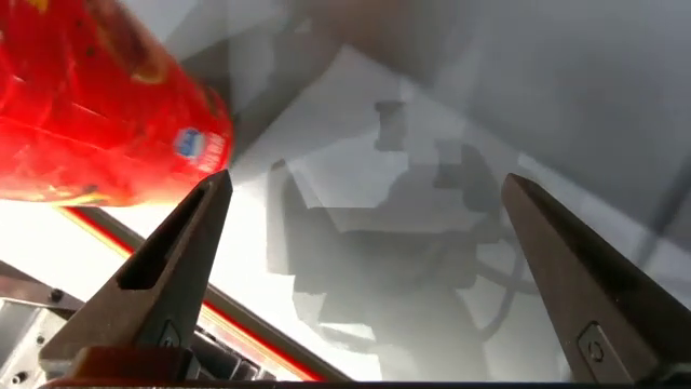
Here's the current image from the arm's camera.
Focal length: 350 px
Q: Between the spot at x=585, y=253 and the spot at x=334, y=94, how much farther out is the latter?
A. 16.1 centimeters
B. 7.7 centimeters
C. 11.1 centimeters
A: C.
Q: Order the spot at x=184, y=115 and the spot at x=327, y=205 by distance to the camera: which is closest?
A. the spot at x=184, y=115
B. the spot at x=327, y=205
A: A.
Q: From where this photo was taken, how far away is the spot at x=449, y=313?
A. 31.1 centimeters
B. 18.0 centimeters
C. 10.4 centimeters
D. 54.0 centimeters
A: B.
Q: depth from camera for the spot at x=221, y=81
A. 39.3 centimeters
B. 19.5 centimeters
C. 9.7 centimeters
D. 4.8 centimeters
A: B.
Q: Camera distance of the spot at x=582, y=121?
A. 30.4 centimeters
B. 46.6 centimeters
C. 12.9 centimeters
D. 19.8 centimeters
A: D.
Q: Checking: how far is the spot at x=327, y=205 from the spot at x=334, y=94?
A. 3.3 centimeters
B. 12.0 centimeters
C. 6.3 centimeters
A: C.
